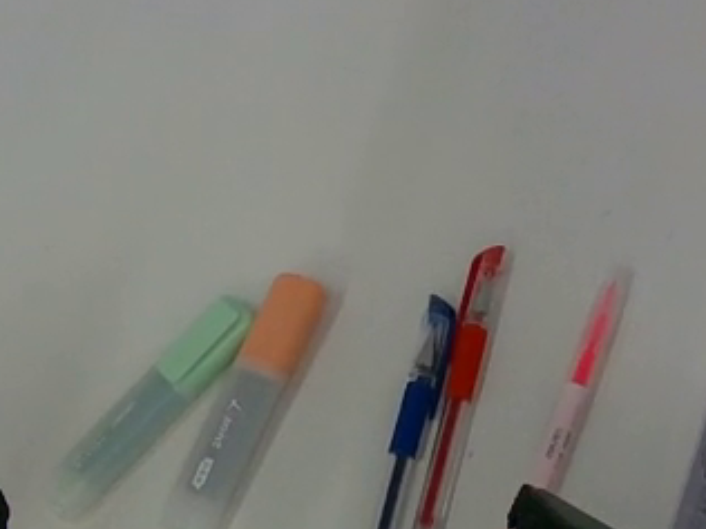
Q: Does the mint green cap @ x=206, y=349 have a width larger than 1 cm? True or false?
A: True.
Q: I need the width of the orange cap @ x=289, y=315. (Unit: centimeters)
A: Roughly 2.4 cm.
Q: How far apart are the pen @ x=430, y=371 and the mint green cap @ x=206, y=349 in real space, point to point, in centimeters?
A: Just about 9.7 cm.
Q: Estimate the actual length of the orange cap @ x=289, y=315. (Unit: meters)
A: I'd guess 0.043 m.
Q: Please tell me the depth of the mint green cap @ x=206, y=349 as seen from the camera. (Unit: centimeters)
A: Approximately 37.6 cm.
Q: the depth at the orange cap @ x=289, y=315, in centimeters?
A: It's roughly 35.6 cm from the lens.
